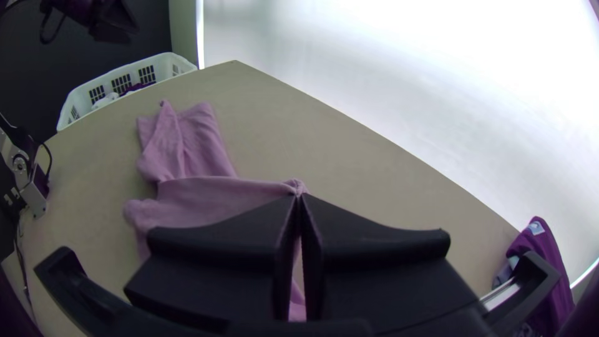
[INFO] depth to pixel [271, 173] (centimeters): 31.1
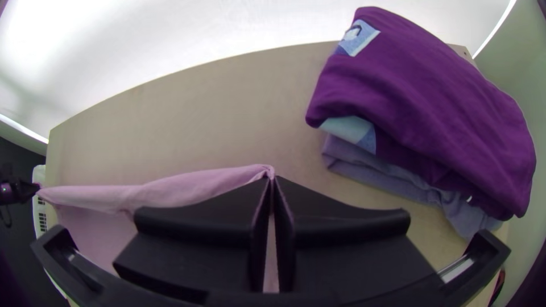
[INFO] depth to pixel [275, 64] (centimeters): 24.0
